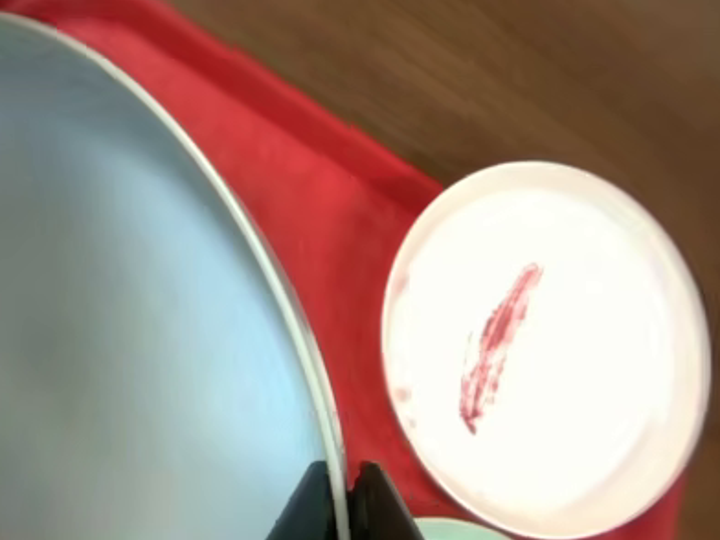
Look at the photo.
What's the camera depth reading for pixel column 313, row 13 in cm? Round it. 34
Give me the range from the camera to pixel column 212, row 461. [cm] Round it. 11
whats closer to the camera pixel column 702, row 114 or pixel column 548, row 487 pixel column 548, row 487
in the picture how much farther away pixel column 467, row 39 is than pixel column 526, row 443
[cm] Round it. 8
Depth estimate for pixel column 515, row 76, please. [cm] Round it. 38
